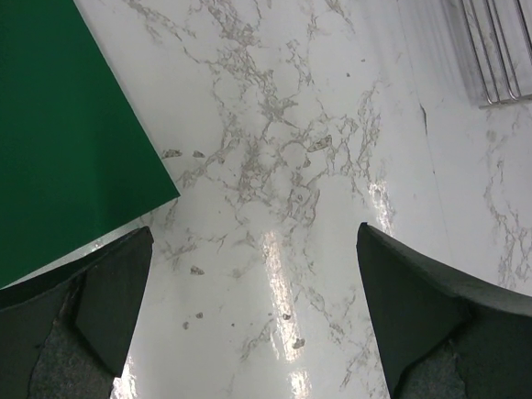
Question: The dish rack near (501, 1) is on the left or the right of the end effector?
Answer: right

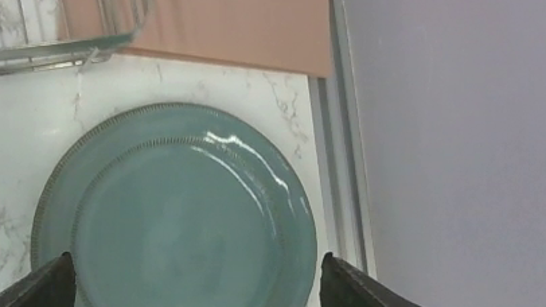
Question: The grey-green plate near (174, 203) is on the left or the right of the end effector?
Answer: left

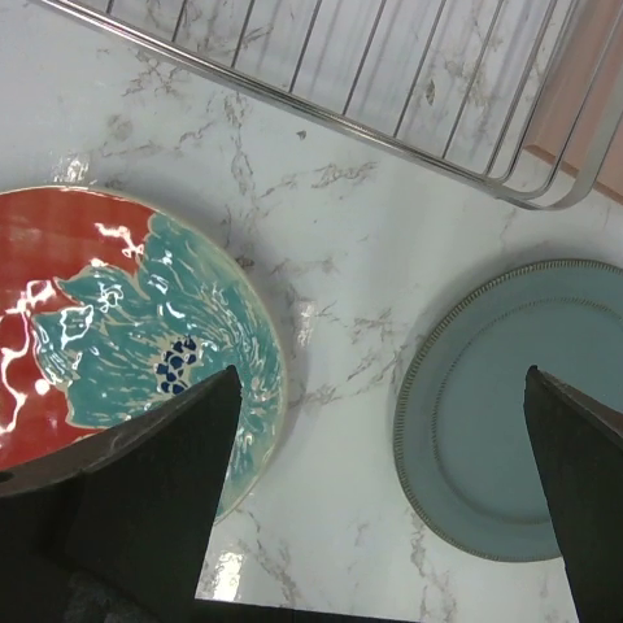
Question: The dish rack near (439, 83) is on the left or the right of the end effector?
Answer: right

